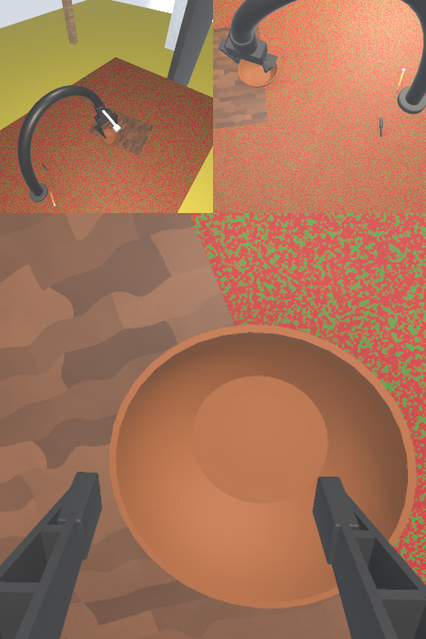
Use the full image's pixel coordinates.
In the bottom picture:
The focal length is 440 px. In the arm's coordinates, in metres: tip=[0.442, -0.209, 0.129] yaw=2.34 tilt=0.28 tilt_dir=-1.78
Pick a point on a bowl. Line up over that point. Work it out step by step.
Bowl: pixel (255, 461)
Spot straight below the gripper: (224, 440)
Gap right in the image ≈ 0.016 m
Gap up in the image ≈ -0.010 m
Image right, in the arm's axes = (cos(yaw), sin(yaw)) = (cos(2.34), sin(2.34)) = (-0.696, 0.718)
Image up, in the arm's axes = (-sin(yaw), cos(yaw)) = (-0.718, -0.696)
Move = gap right × image right + gap up × image up = 0.016 × (-0.696, 0.718) + (-0.010) × (-0.718, -0.696) = (-0.004, 0.018) m
Target = tip + move = (0.442, -0.209) + (-0.004, 0.018) = (0.438, -0.191) m
Distance to move = √((-0.004)² + 0.018²) = 0.018 m
Lined up to begin with (within 0.02 m)? 0.018 < 0.02, so yes
